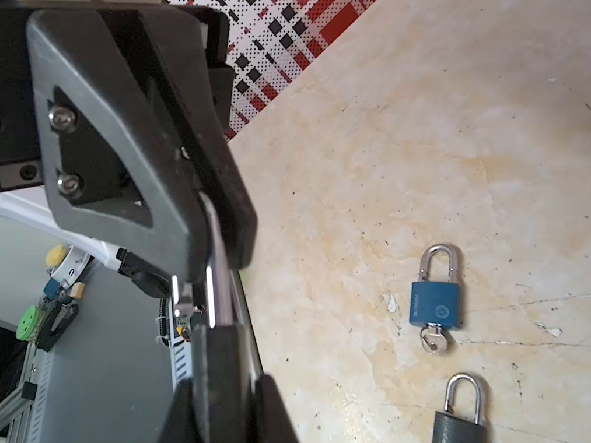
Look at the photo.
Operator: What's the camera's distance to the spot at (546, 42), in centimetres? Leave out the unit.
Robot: 43.4
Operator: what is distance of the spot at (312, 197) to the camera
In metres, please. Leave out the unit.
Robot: 0.527
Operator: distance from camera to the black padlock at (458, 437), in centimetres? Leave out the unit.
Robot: 32.1
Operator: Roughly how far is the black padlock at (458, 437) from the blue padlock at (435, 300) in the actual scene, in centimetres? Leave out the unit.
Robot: 9.4
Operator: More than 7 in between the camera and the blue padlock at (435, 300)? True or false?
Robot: true
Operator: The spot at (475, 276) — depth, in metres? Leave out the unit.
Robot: 0.375
